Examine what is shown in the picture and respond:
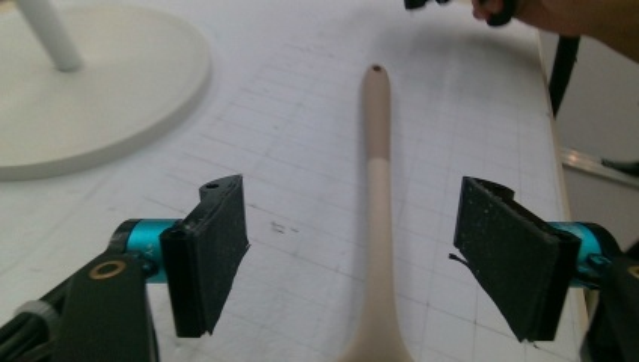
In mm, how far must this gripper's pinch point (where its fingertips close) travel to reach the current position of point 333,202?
88

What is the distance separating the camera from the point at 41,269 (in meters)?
0.163

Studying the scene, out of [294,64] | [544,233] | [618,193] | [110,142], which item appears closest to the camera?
[544,233]

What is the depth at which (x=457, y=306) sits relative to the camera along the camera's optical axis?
16.6 cm

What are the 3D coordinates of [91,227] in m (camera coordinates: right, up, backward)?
(-0.126, -0.025, -0.180)

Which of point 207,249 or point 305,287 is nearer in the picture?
point 207,249

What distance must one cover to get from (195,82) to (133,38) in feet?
0.288

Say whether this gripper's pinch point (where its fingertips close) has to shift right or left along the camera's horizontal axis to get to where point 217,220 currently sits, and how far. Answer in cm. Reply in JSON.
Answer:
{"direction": "left", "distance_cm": 3.5}

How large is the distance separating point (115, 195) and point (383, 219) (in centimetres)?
16.0

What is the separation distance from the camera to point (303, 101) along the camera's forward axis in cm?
26.1

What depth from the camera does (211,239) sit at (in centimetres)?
7.7

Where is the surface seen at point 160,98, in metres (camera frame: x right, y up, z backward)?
(-0.115, 0.059, -0.234)

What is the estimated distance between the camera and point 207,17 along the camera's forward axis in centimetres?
33.7

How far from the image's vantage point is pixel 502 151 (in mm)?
240

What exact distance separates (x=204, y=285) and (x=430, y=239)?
5.83 inches

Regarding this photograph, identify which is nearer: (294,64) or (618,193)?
(294,64)

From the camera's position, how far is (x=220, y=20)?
1.097ft

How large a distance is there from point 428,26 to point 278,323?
342 millimetres

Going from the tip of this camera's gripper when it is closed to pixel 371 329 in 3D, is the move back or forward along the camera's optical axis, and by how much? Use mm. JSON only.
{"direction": "forward", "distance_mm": 41}

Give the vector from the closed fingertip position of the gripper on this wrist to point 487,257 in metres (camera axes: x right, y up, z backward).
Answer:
(0.036, -0.013, 0.026)

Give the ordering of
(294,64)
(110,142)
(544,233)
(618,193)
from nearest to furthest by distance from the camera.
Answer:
(544,233), (110,142), (294,64), (618,193)

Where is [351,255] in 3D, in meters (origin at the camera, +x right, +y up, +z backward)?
(0.018, -0.041, -0.180)

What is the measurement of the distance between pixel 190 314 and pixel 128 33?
11.79 inches

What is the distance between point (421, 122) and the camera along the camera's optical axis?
25.4cm

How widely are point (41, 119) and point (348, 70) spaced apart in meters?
0.231

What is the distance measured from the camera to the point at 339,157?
22.5cm
